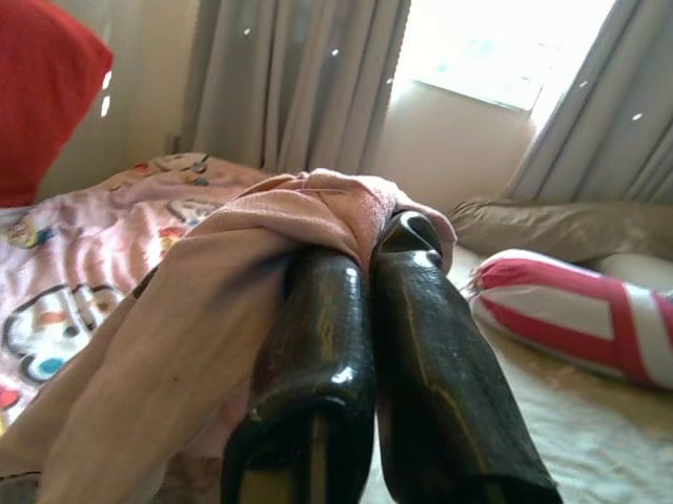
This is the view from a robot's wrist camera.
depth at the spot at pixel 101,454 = 8.5 centimeters
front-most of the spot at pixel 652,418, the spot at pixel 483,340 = The spot at pixel 483,340
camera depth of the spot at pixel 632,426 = 83.6 centimeters
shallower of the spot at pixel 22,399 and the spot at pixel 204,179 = The spot at pixel 22,399
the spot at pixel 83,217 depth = 84.9 centimeters
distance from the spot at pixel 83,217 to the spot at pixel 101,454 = 89.7 centimeters
